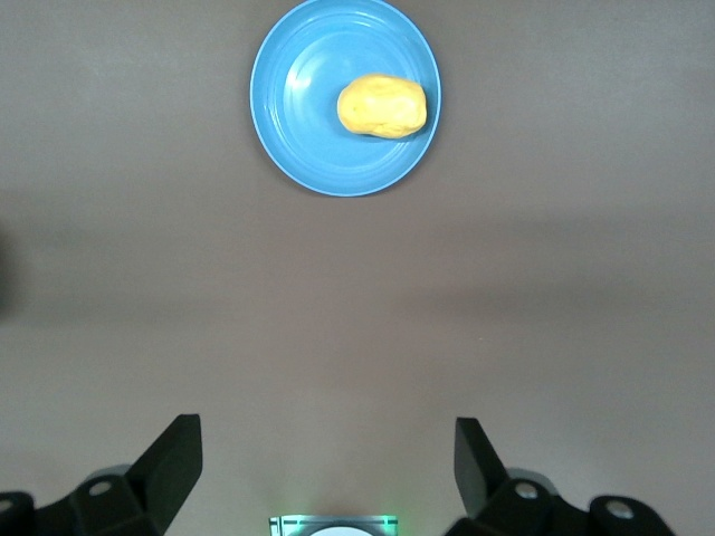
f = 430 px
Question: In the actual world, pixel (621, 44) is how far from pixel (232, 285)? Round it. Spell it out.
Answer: twenty inches

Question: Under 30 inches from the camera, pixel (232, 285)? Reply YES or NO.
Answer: YES

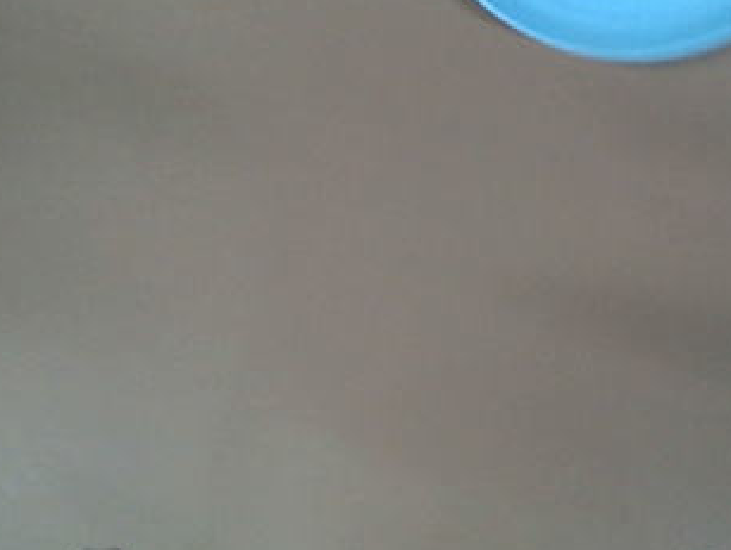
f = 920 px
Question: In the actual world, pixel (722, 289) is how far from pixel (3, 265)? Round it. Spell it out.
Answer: fifteen inches

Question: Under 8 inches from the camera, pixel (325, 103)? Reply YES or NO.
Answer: NO

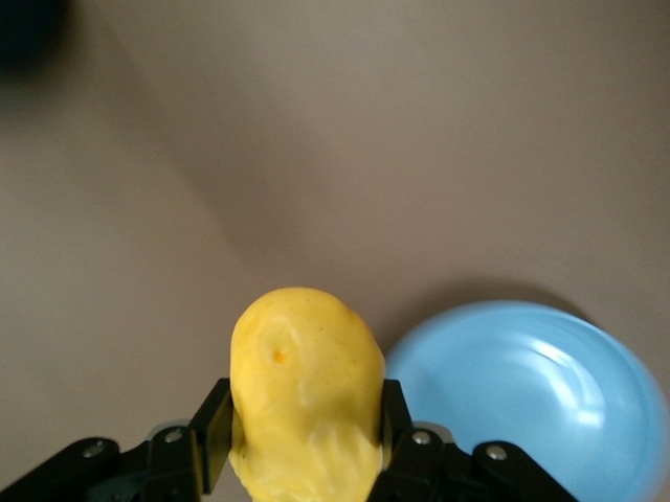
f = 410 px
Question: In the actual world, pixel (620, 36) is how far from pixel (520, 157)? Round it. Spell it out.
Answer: four inches

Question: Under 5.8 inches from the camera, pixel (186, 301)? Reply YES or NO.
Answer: NO

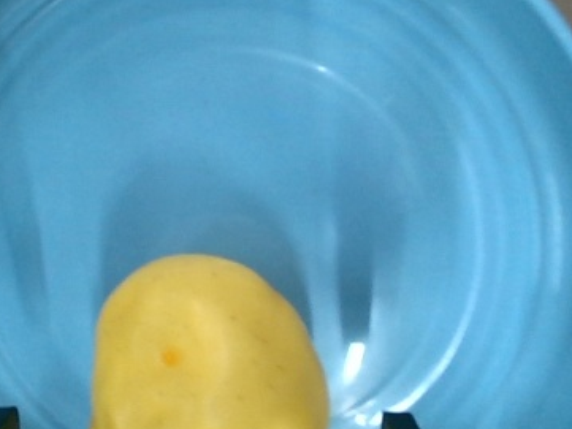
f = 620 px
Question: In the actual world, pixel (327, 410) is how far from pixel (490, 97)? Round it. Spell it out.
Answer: four inches

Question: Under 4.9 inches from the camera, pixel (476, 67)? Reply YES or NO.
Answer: NO

